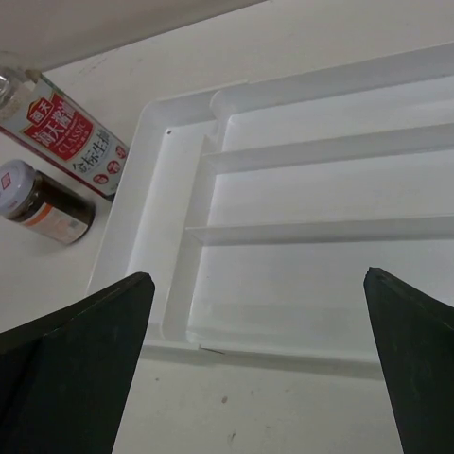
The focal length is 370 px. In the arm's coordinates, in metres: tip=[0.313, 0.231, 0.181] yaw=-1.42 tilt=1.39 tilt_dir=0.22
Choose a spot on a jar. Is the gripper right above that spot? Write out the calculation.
Jar: at (21, 194)
Spot straight below the gripper: (346, 347)
Offset right in the picture ≈ -0.288 m
Offset up in the picture ≈ 0.157 m
Picture right, in the arm's axes = (cos(yaw), sin(yaw)) = (cos(-1.42), sin(-1.42)) = (0.150, -0.989)
Picture up, in the arm's axes = (-sin(yaw), cos(yaw)) = (0.989, 0.150)
Move = offset right * picture right + offset up * picture up = -0.288 * (0.150, -0.989) + 0.157 * (0.989, 0.150) = (0.112, 0.308) m
Target = tip + move = (0.313, 0.231) + (0.112, 0.308) = (0.425, 0.539) m
Length of the move = sqrt(0.112^2 + 0.308^2) = 0.328 m
Lined up (within 0.02 m)? 0.328 >= 0.02, so no
